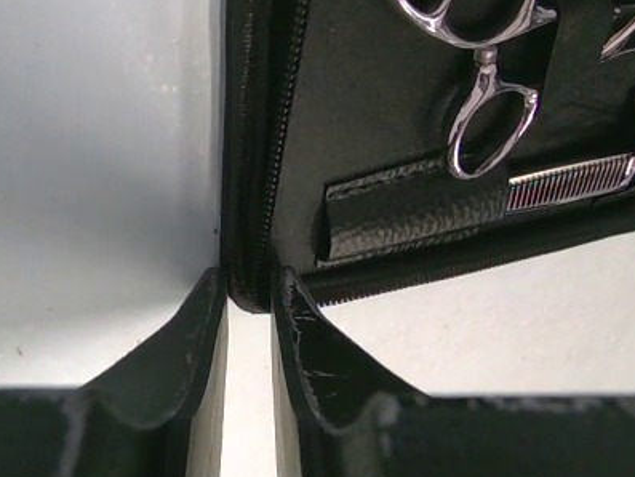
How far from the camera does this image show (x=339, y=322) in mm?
180

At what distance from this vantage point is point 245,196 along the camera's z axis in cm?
12.9

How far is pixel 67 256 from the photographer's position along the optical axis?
4.85 inches

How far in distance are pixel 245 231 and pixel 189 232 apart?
0.042 ft

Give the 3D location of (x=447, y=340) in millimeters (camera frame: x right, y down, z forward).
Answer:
(43, 34, 219)

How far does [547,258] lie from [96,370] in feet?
0.51

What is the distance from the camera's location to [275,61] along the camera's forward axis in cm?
11.4

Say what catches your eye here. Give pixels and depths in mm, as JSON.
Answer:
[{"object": "comb", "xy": [570, 183], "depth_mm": 179}, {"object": "open black case", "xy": [378, 112], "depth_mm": 133}]

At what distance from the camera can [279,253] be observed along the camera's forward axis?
141 millimetres

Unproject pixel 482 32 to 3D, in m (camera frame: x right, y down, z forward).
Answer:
(0.034, -0.043, 0.133)

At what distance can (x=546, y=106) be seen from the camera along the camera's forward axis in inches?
6.17

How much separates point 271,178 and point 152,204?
0.03 metres

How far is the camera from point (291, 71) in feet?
0.38

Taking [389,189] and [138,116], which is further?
[389,189]

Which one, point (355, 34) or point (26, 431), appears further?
point (355, 34)

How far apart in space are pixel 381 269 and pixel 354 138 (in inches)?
1.58

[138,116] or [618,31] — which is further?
[618,31]

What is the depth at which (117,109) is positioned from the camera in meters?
0.11
